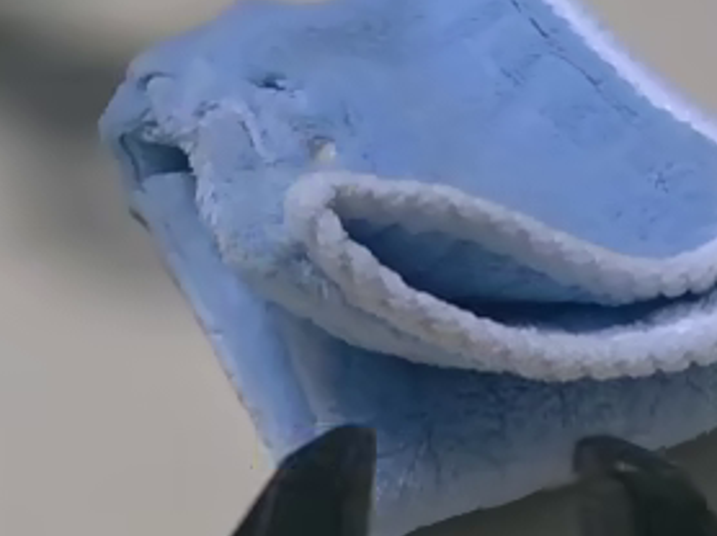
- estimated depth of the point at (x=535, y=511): 8.1 inches
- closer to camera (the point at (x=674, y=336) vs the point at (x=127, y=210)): the point at (x=674, y=336)
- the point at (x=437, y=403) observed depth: 6.8 inches
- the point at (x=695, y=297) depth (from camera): 7.5 inches
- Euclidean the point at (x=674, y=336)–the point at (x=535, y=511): 1.9 inches
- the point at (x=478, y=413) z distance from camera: 6.8 inches
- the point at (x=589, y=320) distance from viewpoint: 7.2 inches
